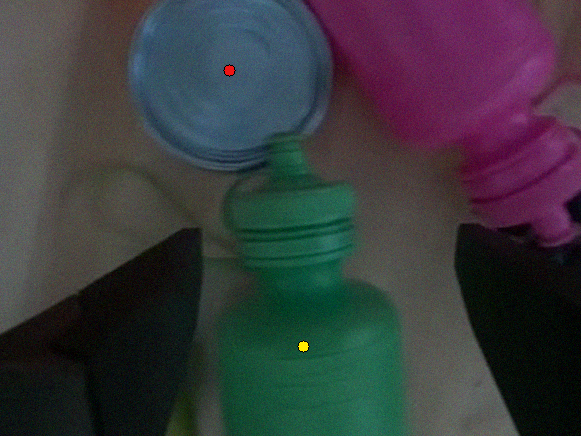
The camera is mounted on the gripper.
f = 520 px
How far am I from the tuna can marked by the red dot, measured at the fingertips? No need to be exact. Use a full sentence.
Distance from the claw tips to the tuna can marked by the red dot is estimated at 123mm.

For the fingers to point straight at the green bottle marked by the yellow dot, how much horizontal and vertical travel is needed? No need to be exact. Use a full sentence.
The gripper is lined up with the green bottle marked by the yellow dot once it moves 7mm to the left and 66mm down.

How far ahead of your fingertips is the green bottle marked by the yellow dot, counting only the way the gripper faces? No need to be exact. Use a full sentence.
Looking down the gripper's axis, the fingertips are behind the green bottle marked by the yellow dot by 51mm.

